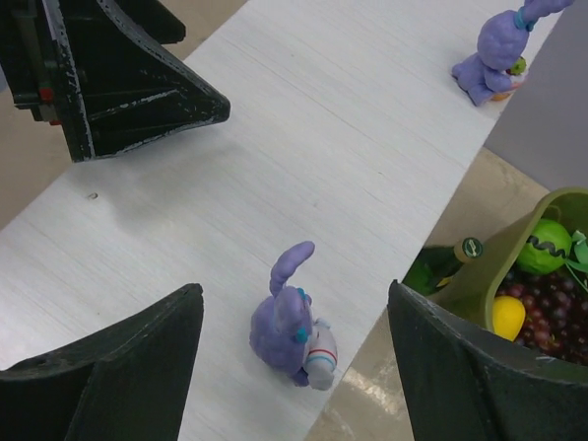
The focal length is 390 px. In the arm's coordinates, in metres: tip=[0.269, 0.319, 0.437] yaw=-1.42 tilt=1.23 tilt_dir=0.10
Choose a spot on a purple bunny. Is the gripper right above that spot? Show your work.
Purple bunny: pixel (502, 38)
Where the gripper would land: (276, 319)
Offset right in the image ≈ 0.134 m
Offset up in the image ≈ 0.168 m
Image right, in the arm's axes = (cos(yaw), sin(yaw)) = (cos(-1.42), sin(-1.42)) = (0.150, -0.989)
Image up, in the arm's axes = (-sin(yaw), cos(yaw)) = (0.989, 0.150)
Move = offset right · image right + offset up · image up = 0.134 · (0.150, -0.989) + 0.168 · (0.989, 0.150) = (0.186, -0.107) m
Target = tip + move = (0.269, 0.319) + (0.186, -0.107) = (0.455, 0.212) m
Distance to move = √(0.186² + (-0.107)²) = 0.215 m
Lined up (within 0.02 m)? 0.215 ≥ 0.02, so no
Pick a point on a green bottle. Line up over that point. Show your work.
Green bottle: pixel (437, 263)
Where the gripper would land: (276, 319)
Offset right in the image ≈ 0.214 m
Offset up in the image ≈ 0.105 m
Image right, in the arm's axes = (cos(yaw), sin(yaw)) = (cos(-1.42), sin(-1.42)) = (0.150, -0.989)
Image up, in the arm's axes = (-sin(yaw), cos(yaw)) = (0.989, 0.150)
Move = offset right · image right + offset up · image up = 0.214 · (0.150, -0.989) + 0.105 · (0.989, 0.150) = (0.136, -0.196) m
Target = tip + move = (0.269, 0.319) + (0.136, -0.196) = (0.405, 0.123) m
Distance to move = √(0.136² + (-0.196)²) = 0.239 m
Lined up before the move (within 0.02 m)? 0.239 ≥ 0.02, so no
